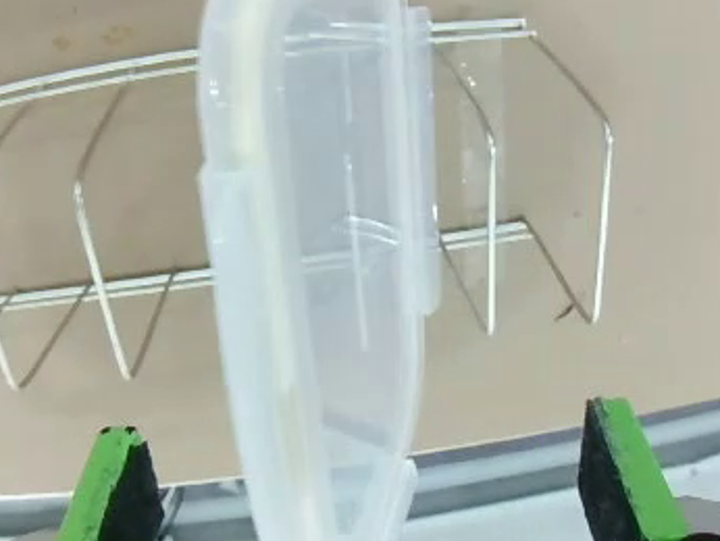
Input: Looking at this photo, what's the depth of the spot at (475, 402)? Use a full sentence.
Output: The range from the camera to the spot at (475, 402) is 36.1 centimeters.
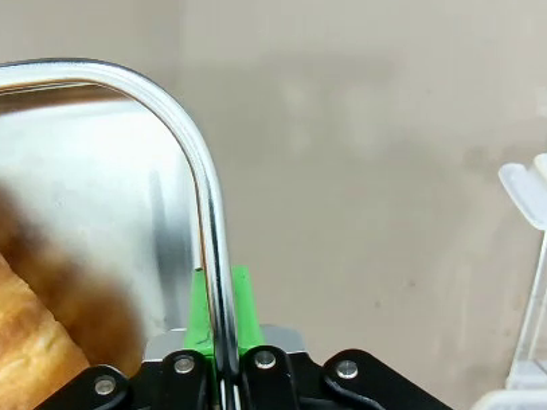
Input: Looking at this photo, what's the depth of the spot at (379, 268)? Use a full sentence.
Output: The range from the camera to the spot at (379, 268) is 31.2 centimeters.
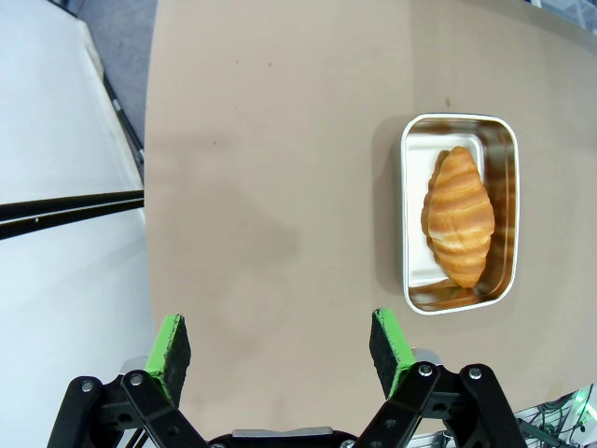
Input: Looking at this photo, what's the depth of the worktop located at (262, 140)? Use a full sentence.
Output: The range from the camera to the worktop located at (262, 140) is 32.8 centimeters.
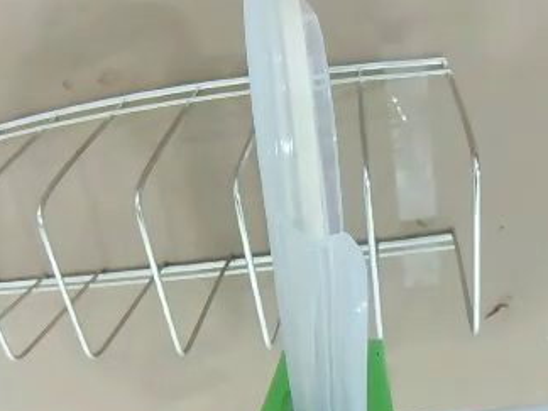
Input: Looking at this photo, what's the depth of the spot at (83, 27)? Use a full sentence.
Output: The range from the camera to the spot at (83, 27) is 27.3 centimeters.
